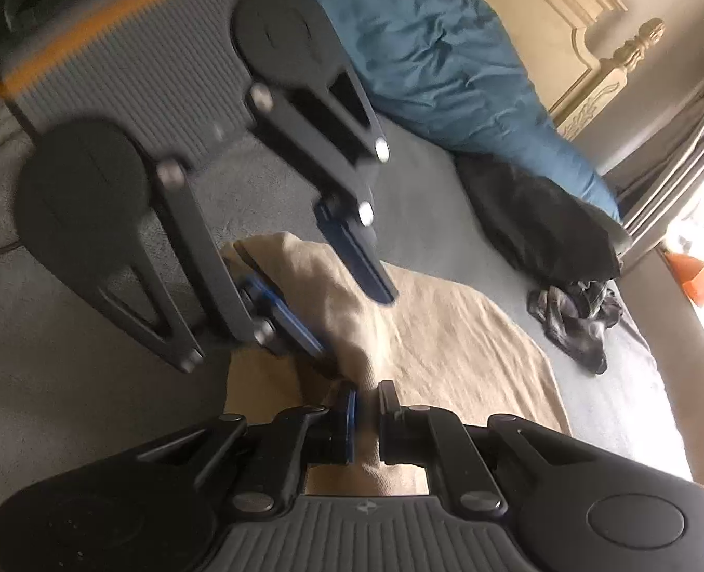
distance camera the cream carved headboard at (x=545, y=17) The cream carved headboard at (x=545, y=17) lies at roughly 34.4 inches from the camera.
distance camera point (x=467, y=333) Point (x=467, y=333) lies at roughly 9.9 inches from the camera.
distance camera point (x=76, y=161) Point (x=76, y=161) lies at roughly 3.1 inches from the camera.
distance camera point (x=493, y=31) Point (x=493, y=31) lies at roughly 26.9 inches from the camera.
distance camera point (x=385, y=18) Point (x=385, y=18) lies at roughly 18.9 inches from the camera.
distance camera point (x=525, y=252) Point (x=525, y=252) lies at roughly 19.4 inches from the camera.
